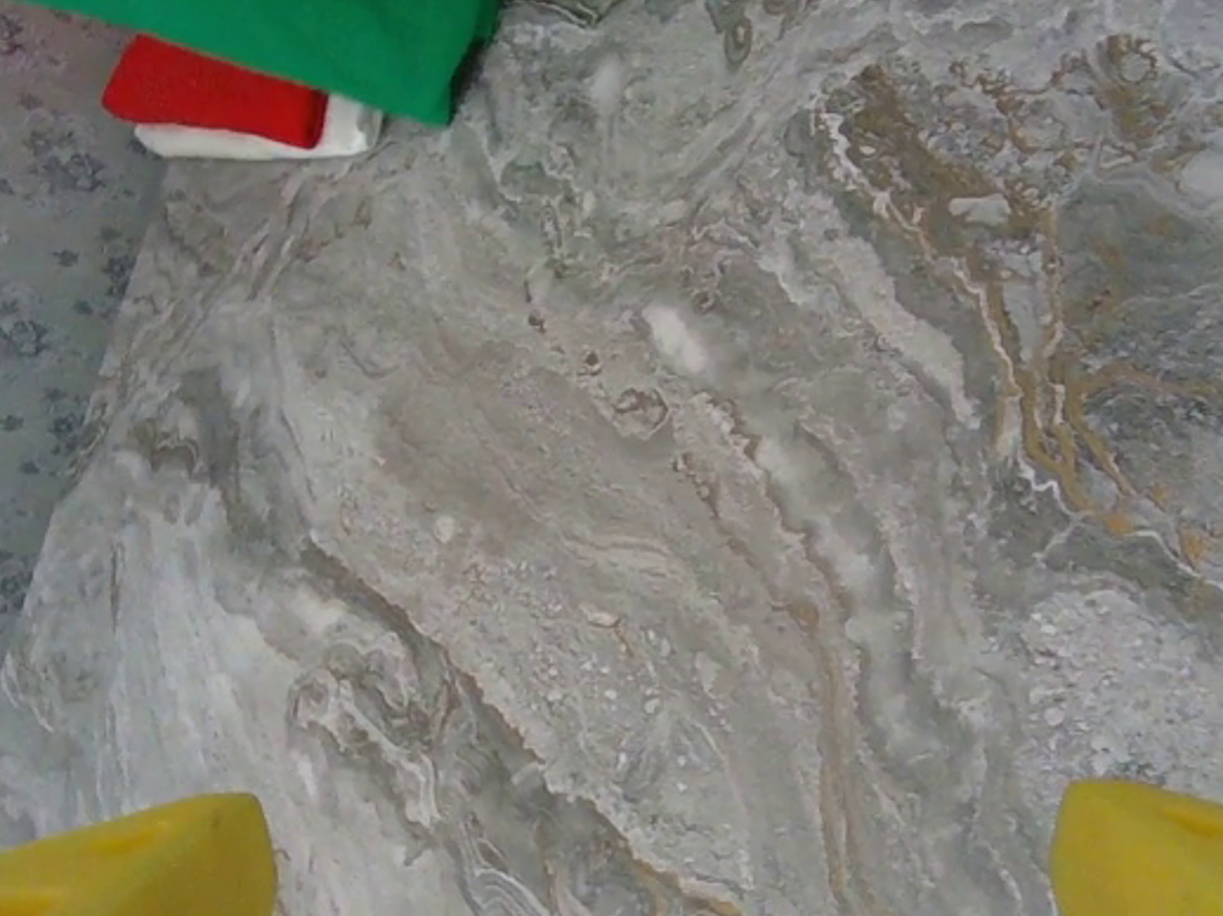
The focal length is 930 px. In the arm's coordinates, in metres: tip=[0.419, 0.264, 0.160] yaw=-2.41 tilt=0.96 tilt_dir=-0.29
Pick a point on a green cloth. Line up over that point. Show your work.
Green cloth: pixel (369, 8)
Spot straight below the gripper: (1043, 805)
Error right in the image ≈ -0.186 m
Error up in the image ≈ 0.291 m
Image right, in the arm's axes = (cos(yaw), sin(yaw)) = (cos(-2.41), sin(-2.41)) = (-0.744, -0.668)
Image up, in the arm's axes = (-sin(yaw), cos(yaw)) = (0.668, -0.744)
Move = error right × image right + error up × image up = -0.186 × (-0.744, -0.668) + 0.291 × (0.668, -0.744) = (0.333, -0.092) m
Target = tip + move = (0.419, 0.264) + (0.333, -0.092) = (0.752, 0.172) m
Length of the move = √(0.333² + (-0.092)²) = 0.345 m
Already lined up (within 0.02 m)? 0.345 ≥ 0.02, so no
